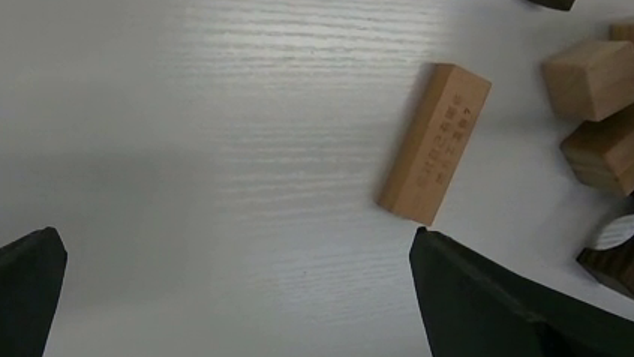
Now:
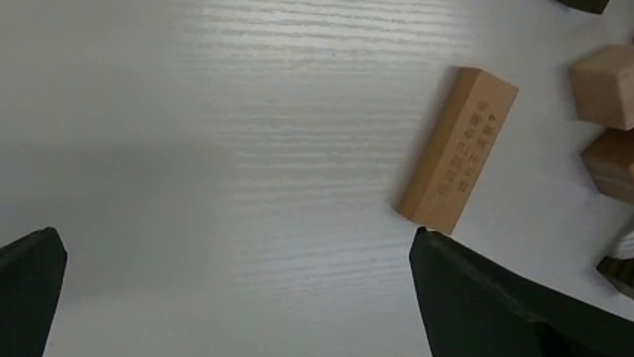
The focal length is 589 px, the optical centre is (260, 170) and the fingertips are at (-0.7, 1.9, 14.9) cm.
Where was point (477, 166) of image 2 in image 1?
[454, 158]
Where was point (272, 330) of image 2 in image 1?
[260, 324]
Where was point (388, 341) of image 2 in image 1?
[374, 333]
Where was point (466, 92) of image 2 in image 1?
[441, 87]
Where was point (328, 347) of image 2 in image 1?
[316, 340]
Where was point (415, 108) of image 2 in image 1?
[393, 104]
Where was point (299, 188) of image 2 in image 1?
[282, 182]
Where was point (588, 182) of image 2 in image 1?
[567, 172]
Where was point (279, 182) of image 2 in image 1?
[263, 176]
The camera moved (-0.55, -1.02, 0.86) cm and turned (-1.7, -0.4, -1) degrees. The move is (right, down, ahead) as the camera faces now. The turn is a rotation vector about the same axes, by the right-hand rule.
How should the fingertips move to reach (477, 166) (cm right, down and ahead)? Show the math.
In image 1: (454, 158)
Lens distortion: small
Corrected for the turn = (454, 158) rotated by (1.7, 0.4, 1) degrees = (459, 144)
Disparity in y = 144 - 166 = -22 px
Pixels from centre = 144 - 170 = -26 px
Depth = (focal length * move down - pixels from centre * move ahead) / disparity = (589 * (-1.02) - (-26) * 0.86) / (-22) = (-600.78 - (-22.36)) / (-22) = -578.42 / (-22) = 26.3 cm
Right of the camera = (x - centre x) * depth / focal length = (477 - 260) * 26.3 / 589 = 9.7 cm
Down from the camera = (y - centre y) * depth / focal length = (166 - 170) * 26.3 / 589 = -0.2 cm
Offset = (right, down, depth) - fingertips = (9.7, -0.2, 26.3) - (-0.7, 1.9, 14.9) = (10.4, -2.1, 11.4) cm
Between the fingers? no
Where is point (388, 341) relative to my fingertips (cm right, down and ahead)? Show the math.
In image 1: (374, 333)
Lens distortion: small
Corrected for the turn = (374, 333) rotated by (1.7, 0.4, 1) degrees = (375, 317)
Disparity in y = 317 - 341 = -24 px
Pixels from centre = 317 - 170 = 147 px
Depth = (focal length * move down - pixels from centre * move ahead) / disparity = (589 * (-1.02) - 147 * 0.86) / (-24) = (-600.78 - 126.42) / (-24) = -727.2 / (-24) = 30.3 cm
Right of the camera = (x - centre x) * depth / focal length = (388 - 260) * 30.3 / 589 = 6.6 cm
Down from the camera = (y - centre y) * depth / focal length = (341 - 170) * 30.3 / 589 = 8.8 cm
Offset = (right, down, depth) - fingertips = (6.6, 8.8, 30.3) - (-0.7, 1.9, 14.9) = (7.3, 6.9, 15.4) cm
Between the fingers? no
